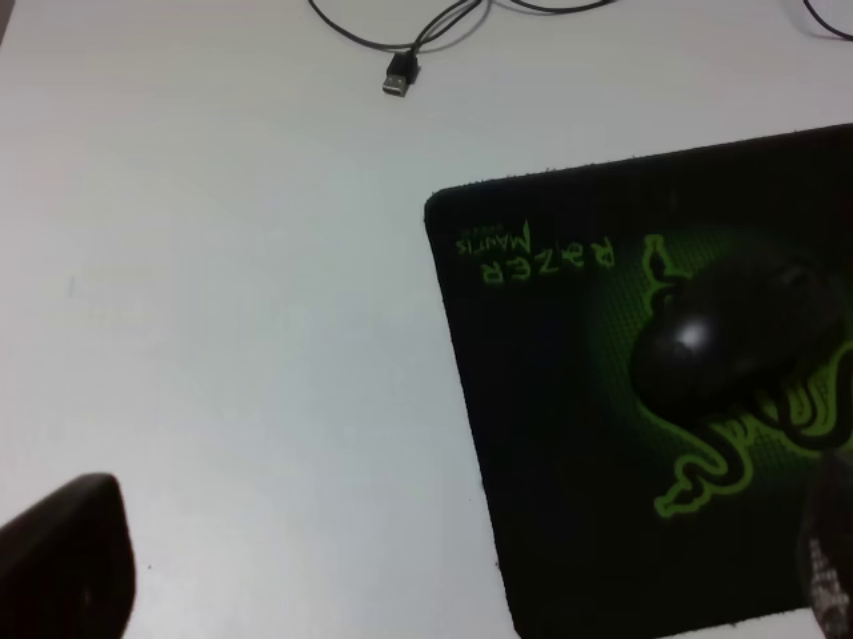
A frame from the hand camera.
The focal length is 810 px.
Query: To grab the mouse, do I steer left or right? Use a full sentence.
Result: The side of the gripper that the mouse is on is the right.
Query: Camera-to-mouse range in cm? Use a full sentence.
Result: The estimated depth of the mouse from the camera is 36.2 cm.
